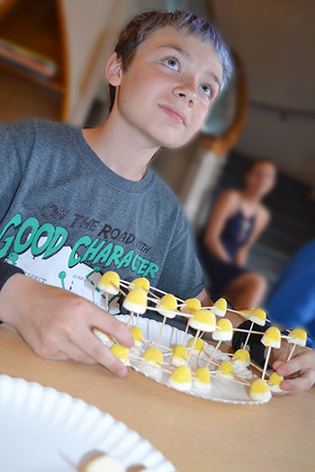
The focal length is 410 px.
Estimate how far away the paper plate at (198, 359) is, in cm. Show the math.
Edge pixels: (132, 348), (258, 402)
Real span ≈ 16.5 cm
Apparent span = √((258 − 132)² + (402 − 348)²) = 137 px
Distance = focal length × real span ÷ apparent span = 410 × 16.5 ÷ 137 = 49.4 cm
